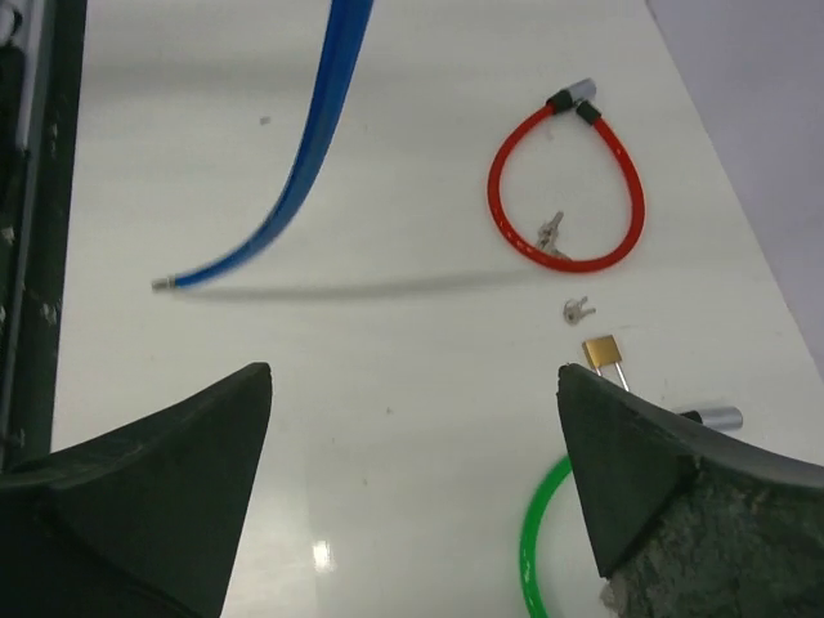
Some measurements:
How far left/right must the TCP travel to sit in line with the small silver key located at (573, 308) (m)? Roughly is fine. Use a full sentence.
To be in line with the small silver key located at (573, 308), the fingertips should slide 0.15 m right.

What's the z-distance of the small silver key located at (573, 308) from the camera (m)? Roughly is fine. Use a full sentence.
The small silver key located at (573, 308) has a depth from the camera of 0.49 m.

